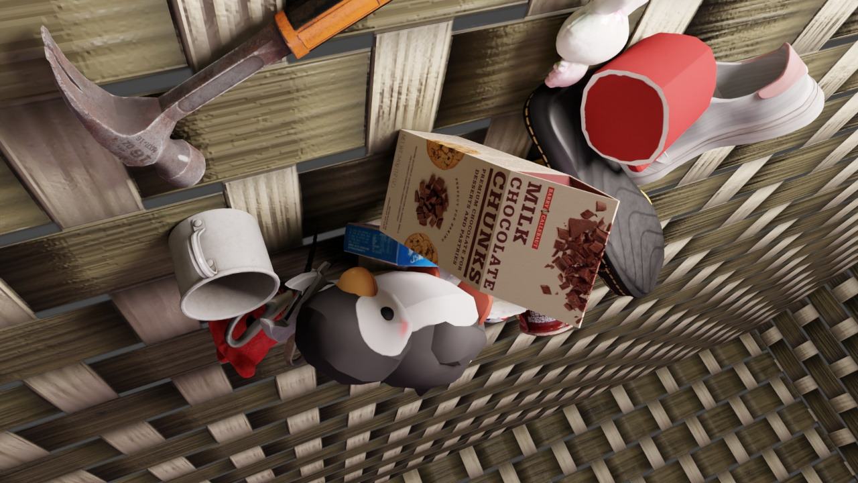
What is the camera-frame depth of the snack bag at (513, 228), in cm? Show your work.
Opposite edges: (387, 184), (601, 261)
Real span across the view ~ 18.3 cm
Span in pixels = sqrt((601 - 387)**2 + (261 - 184)**2) = 227 px
Focal length ~ 620 px
Distance = focal length * real span / span in pixels = 620 * 18.3 / 227 = 50.0 cm
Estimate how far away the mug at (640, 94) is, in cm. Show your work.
Opposite edges: (592, 149), (703, 41)
Real span across the view ~ 13.8 cm
Span in pixels = sqrt((703 - 592)**2 + (149 - 41)**2) = 155 px
Distance = focal length * real span / span in pixels = 620 * 13.8 / 155 = 55.2 cm
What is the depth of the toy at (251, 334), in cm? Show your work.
Opposite edges: (209, 329), (294, 294)
Real span across the view ~ 10.3 cm
Span in pixels = sqrt((294 - 209)**2 + (329 - 294)**2) = 92 px
Distance = focal length * real span / span in pixels = 620 * 10.3 / 92 = 69.4 cm
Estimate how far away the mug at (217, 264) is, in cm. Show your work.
Opposite edges: (202, 212), (237, 316)
Real span across the view ~ 9.5 cm
Span in pixels = sqrt((237 - 202)**2 + (316 - 212)**2) = 110 px
Distance = focal length * real span / span in pixels = 620 * 9.5 / 110 = 53.5 cm
